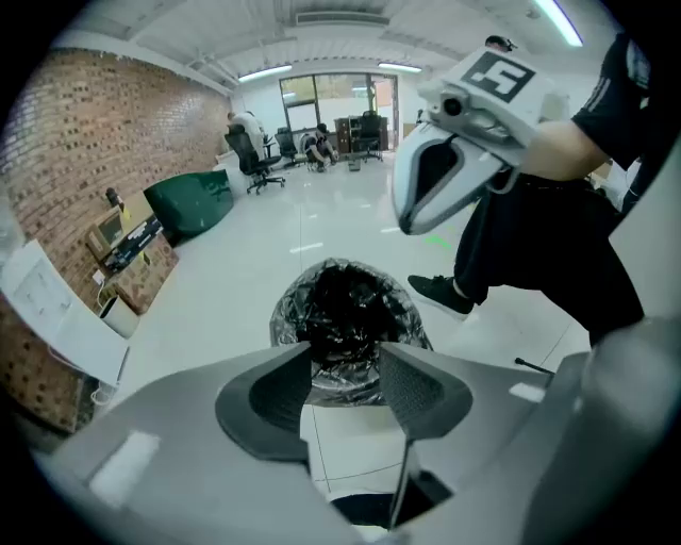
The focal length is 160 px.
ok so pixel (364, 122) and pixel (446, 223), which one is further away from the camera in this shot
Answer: pixel (364, 122)
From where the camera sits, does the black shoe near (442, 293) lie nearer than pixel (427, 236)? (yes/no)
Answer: yes
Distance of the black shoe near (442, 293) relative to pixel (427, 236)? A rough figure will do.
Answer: approximately 21 inches
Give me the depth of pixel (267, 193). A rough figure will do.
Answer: approximately 85 inches
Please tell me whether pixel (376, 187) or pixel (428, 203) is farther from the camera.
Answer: pixel (376, 187)
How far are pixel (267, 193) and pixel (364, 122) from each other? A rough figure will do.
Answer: approximately 122 inches
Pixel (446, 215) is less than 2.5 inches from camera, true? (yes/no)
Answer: no
